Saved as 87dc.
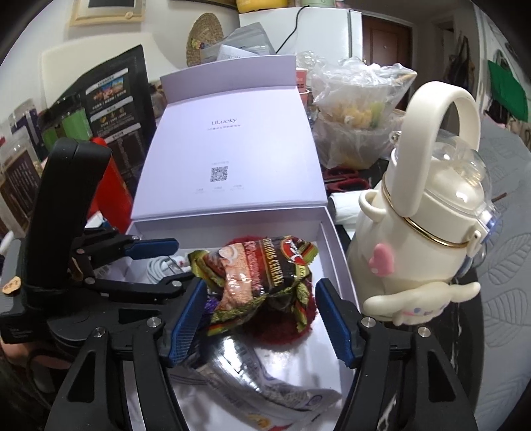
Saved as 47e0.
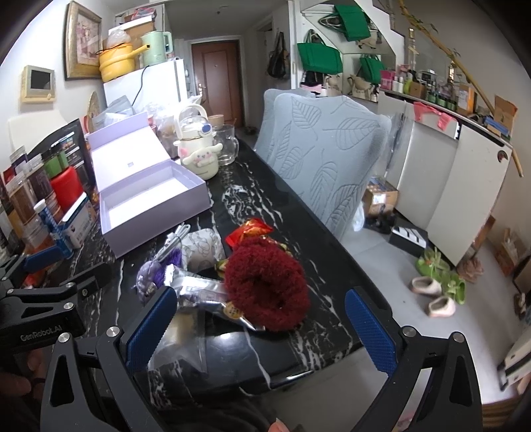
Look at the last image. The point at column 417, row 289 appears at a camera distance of 0.93 meters.
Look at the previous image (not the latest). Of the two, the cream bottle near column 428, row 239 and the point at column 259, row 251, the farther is the point at column 259, row 251.
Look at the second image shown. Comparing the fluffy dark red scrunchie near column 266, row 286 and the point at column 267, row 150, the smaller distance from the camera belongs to the fluffy dark red scrunchie near column 266, row 286.
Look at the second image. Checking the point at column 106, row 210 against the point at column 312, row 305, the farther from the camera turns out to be the point at column 106, row 210.
